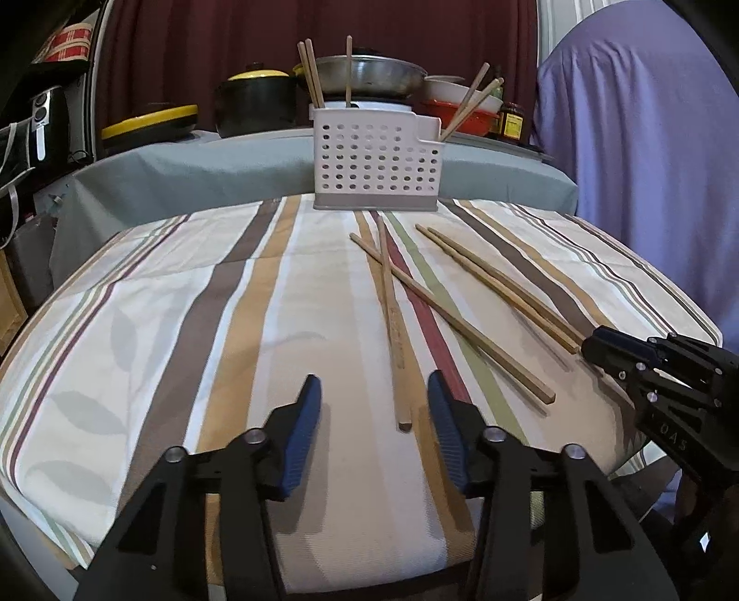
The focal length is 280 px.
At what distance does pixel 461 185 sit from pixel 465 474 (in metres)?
0.587

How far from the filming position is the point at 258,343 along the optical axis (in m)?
0.161

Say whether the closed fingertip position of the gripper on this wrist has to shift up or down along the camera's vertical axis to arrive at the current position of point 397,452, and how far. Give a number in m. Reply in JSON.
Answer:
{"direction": "down", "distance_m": 0.026}

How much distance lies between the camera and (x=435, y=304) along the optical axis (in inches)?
7.63

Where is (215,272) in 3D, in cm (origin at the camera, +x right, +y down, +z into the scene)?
(-14.1, -3.5, 22.5)

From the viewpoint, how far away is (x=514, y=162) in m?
0.539

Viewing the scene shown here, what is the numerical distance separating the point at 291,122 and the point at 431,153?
17.98 inches

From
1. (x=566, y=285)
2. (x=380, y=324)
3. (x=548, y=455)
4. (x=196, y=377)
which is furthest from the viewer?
(x=566, y=285)

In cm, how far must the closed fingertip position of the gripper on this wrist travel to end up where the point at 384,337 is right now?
4.5

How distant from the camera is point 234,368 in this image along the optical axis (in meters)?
0.144

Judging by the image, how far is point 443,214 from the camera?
1.280ft

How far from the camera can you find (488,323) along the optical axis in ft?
0.609

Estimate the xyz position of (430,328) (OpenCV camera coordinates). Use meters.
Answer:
(0.036, 0.011, 0.179)

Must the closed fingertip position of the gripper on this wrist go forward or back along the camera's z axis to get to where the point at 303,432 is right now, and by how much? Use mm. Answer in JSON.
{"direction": "back", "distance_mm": 41}

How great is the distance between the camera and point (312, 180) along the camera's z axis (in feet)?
1.586

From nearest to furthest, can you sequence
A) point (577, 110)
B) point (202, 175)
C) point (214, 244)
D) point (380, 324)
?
point (380, 324) → point (214, 244) → point (202, 175) → point (577, 110)

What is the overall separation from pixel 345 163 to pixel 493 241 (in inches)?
8.61

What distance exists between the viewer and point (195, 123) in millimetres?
545

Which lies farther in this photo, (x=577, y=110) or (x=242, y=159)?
(x=577, y=110)

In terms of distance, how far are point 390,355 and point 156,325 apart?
17.0 cm

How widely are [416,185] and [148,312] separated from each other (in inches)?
14.26

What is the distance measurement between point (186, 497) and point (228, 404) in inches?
3.02

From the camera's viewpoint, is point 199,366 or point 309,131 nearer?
point 199,366

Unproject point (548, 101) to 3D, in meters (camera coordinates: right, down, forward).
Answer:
(0.625, -0.748, 0.649)

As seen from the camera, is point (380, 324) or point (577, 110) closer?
point (380, 324)

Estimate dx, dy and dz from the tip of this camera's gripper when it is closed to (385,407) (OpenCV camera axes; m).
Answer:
(0.006, 0.011, 0.000)

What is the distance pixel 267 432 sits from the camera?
0.080 m
